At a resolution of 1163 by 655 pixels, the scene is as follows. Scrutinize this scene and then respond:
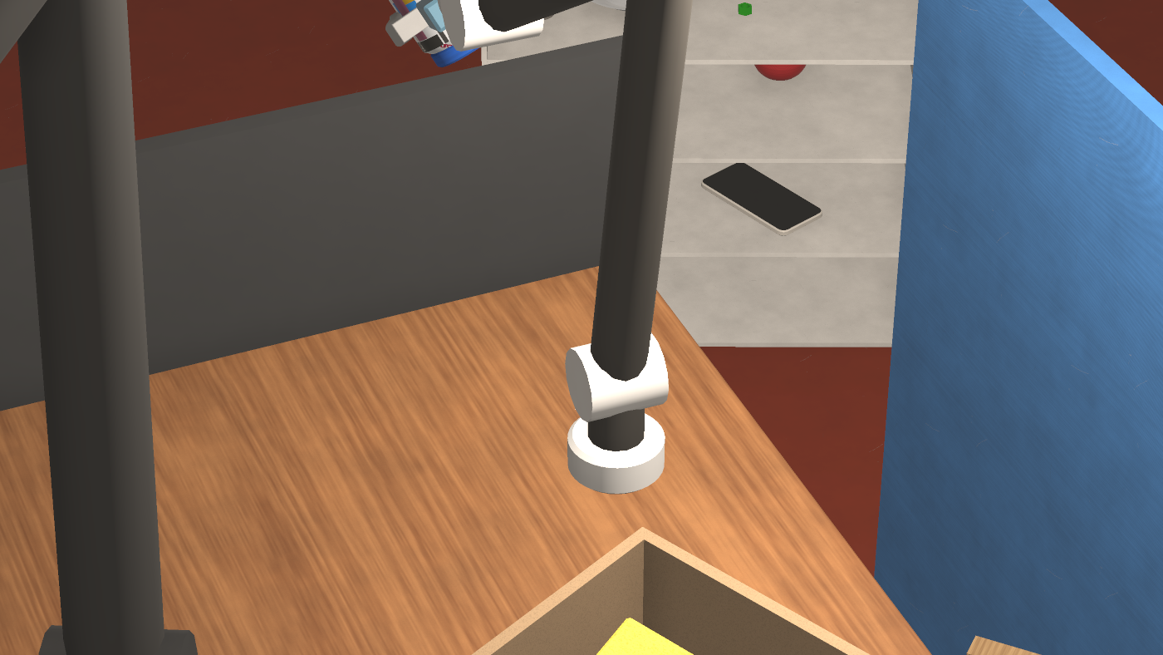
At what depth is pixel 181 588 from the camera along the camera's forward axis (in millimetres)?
2334

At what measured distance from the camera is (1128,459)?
8.269ft

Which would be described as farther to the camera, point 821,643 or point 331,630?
point 331,630

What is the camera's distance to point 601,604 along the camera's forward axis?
7.176ft

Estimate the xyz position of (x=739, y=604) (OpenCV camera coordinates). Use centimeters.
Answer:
(11.6, 20.3, 215.4)

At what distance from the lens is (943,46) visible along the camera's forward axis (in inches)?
105.00

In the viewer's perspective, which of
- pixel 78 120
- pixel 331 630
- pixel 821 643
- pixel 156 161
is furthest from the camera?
pixel 156 161

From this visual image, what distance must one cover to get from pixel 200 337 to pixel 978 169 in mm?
716

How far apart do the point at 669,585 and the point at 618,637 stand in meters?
0.12

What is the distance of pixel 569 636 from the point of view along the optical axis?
217.0cm

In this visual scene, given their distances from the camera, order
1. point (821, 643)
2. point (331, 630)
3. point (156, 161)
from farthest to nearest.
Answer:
point (156, 161) → point (331, 630) → point (821, 643)

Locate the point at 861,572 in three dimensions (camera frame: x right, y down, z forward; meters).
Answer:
(0.225, 0.196, 2.349)

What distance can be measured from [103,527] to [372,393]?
24.08 inches

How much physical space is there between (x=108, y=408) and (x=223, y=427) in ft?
1.94

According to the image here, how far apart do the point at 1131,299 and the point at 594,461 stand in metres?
0.47

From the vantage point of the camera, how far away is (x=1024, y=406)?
268.2 centimetres

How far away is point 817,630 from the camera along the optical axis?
211.6cm

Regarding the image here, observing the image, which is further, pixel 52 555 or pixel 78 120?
pixel 52 555

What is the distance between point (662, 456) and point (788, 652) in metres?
0.33

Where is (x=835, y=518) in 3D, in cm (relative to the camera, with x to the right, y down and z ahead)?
(29.9, 22.5, 345.6)

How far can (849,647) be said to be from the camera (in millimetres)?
2102

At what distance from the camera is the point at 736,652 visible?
2183mm
